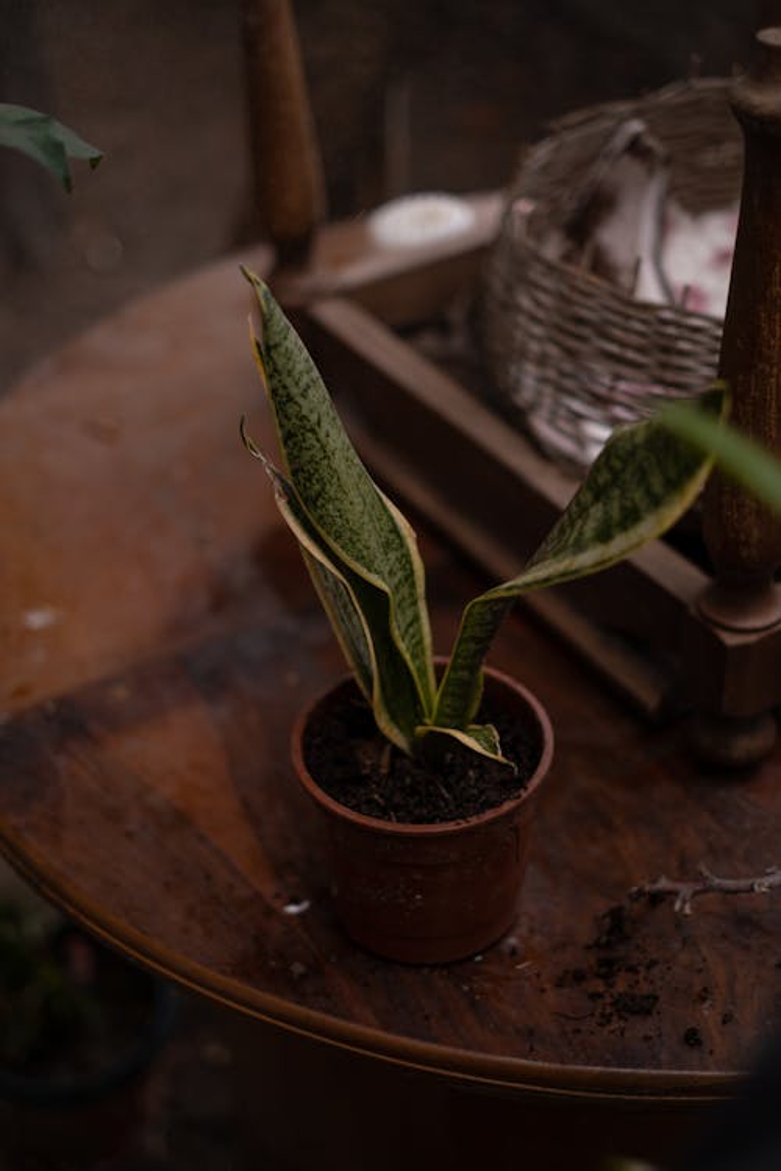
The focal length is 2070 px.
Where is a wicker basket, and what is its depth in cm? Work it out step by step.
Pixel: (586, 314)
Edge pixels: (542, 445), (670, 86)
Size in pixels = √((670 - 542)² + (445 - 86)²) = 381 px
Actual size ≈ 22.0 cm
Depth = focal length · actual size / size in pixels = 2070 · 22.0 / 381 = 119.5 cm
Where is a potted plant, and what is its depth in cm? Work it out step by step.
Pixel: (420, 712)
Edge pixels: (271, 295), (425, 961)
Size in pixels = √((425 - 271)² + (961 - 295)²) = 684 px
Actual size ≈ 31.1 cm
Depth = focal length · actual size / size in pixels = 2070 · 31.1 / 684 = 94.1 cm
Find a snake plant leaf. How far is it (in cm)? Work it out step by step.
Pixel: (342, 492)
Edge pixels: (242, 270), (430, 714)
Size in pixels = √((430 - 242)² + (714 - 270)²) = 482 px
Actual size ≈ 21.4 cm
Depth = focal length · actual size / size in pixels = 2070 · 21.4 / 482 = 91.9 cm
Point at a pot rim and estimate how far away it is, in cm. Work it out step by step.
Pixel: (425, 825)
Edge pixels: (300, 781), (550, 756)
Size in pixels = √((550 - 300)² + (781 - 756)²) = 251 px
Actual size ≈ 11.2 cm
Depth = focal length · actual size / size in pixels = 2070 · 11.2 / 251 = 92.4 cm
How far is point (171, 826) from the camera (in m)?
1.074
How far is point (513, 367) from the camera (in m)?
1.229
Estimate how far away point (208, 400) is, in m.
1.470
